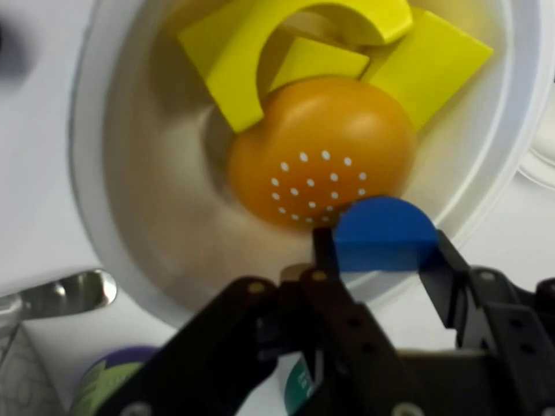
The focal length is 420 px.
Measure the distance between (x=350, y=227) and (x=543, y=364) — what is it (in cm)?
7.8

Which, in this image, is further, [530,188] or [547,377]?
[530,188]

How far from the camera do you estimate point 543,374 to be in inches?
3.00

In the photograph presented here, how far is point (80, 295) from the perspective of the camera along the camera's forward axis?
18.5cm

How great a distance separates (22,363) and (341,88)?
0.532ft

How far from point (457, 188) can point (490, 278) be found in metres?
0.058

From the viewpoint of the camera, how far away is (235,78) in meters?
0.131

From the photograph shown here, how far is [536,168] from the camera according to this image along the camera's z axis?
8.13 inches

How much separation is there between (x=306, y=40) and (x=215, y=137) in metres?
0.053

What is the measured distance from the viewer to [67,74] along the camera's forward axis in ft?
0.530

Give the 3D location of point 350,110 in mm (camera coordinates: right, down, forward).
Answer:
(25, -33, 141)

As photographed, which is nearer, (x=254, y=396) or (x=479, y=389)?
(x=479, y=389)

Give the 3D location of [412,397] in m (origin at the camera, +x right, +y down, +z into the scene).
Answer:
(0.023, 0.033, 0.072)

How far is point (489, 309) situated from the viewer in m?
0.099

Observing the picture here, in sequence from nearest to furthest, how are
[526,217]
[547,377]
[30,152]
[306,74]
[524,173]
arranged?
[547,377] → [306,74] → [30,152] → [524,173] → [526,217]

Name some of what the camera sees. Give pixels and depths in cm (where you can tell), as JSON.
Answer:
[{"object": "white bowl", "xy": [125, 173]}, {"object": "orange bun", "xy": [325, 138], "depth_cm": 14.3}, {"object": "blue half-round block", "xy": [385, 226], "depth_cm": 15.0}]

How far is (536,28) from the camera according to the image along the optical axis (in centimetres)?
13.7

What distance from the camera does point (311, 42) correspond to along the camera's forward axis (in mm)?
135
